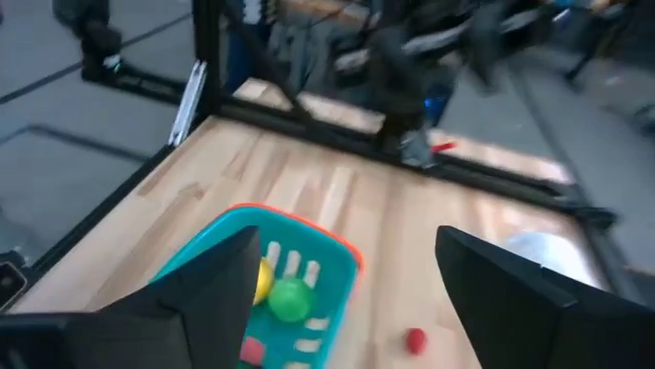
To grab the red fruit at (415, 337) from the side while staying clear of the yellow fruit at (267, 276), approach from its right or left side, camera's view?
right

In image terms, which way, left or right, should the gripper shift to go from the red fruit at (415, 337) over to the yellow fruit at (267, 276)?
left

